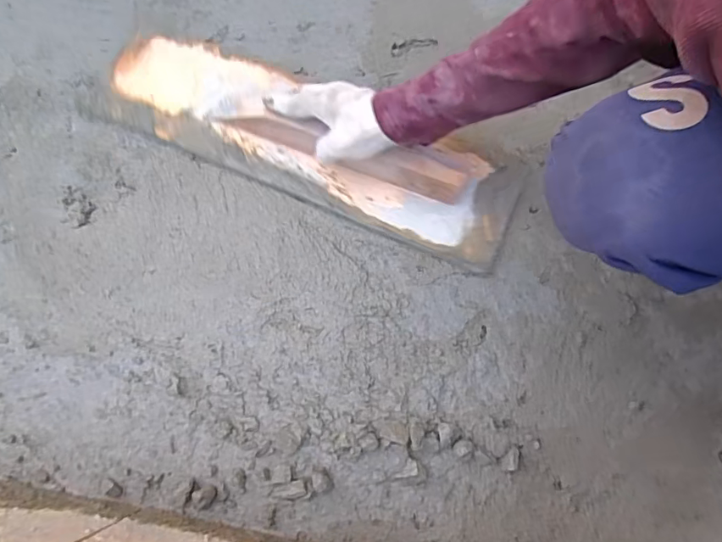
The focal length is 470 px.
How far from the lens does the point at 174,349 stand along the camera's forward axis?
547 mm

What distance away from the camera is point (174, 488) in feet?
1.649

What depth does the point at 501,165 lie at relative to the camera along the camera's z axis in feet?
1.937

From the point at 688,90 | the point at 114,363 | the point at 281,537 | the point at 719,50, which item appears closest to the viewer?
the point at 719,50

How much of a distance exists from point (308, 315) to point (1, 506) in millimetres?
339

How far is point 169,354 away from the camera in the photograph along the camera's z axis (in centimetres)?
54.6

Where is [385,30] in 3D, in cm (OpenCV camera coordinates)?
(3.5, -33.6, 65.8)

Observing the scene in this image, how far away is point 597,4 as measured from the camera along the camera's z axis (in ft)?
1.160

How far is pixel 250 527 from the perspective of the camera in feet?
1.615

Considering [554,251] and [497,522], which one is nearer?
[497,522]

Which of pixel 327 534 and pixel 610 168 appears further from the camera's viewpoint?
pixel 327 534

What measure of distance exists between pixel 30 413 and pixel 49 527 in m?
0.175

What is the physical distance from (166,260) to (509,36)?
448mm

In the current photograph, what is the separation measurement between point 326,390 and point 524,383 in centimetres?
22.2

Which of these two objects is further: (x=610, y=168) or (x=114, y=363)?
(x=114, y=363)

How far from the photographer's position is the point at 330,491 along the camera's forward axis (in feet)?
1.654

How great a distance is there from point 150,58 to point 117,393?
0.437 meters

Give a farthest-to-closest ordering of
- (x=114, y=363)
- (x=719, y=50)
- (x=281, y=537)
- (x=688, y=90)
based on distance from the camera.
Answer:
(x=114, y=363) → (x=281, y=537) → (x=688, y=90) → (x=719, y=50)

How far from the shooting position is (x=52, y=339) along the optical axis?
55.2cm

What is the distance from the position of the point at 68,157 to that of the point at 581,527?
0.751m

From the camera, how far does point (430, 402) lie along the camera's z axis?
528mm

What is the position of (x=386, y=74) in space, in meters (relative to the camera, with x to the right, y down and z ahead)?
(0.035, -0.267, 0.642)

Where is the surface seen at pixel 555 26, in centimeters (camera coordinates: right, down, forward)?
(16.1, -20.2, 39.1)
